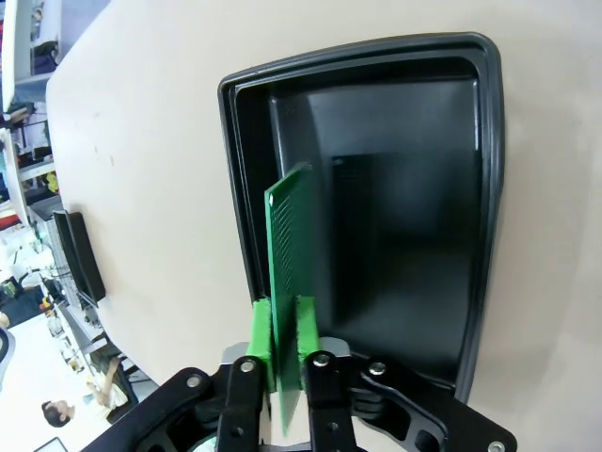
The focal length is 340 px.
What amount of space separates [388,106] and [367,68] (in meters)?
0.026

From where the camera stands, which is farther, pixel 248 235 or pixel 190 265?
pixel 190 265

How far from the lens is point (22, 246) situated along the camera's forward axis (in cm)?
204.5

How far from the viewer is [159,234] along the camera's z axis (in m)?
0.327

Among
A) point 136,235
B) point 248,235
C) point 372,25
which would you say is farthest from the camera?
point 136,235

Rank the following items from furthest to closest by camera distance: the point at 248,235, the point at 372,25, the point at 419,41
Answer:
the point at 248,235, the point at 372,25, the point at 419,41

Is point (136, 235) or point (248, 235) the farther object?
point (136, 235)

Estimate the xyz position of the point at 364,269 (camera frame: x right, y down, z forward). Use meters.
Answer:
(0.034, 0.019, 0.186)

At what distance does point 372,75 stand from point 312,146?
5.5 centimetres

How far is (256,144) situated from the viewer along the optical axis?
0.600ft

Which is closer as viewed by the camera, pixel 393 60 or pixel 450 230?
pixel 393 60

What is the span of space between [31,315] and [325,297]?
261.2cm

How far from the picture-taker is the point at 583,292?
11.6 centimetres

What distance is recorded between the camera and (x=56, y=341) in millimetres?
1816

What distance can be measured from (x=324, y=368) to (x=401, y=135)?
107 mm

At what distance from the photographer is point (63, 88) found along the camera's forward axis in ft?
1.381

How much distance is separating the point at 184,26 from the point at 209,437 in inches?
10.12

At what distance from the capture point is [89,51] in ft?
1.067

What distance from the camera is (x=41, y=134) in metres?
2.877

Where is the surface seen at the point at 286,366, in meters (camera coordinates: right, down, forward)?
(-0.007, 0.051, 0.126)

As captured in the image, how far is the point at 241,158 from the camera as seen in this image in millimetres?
179

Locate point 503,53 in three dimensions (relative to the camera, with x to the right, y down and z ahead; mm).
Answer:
(82, -74, 108)
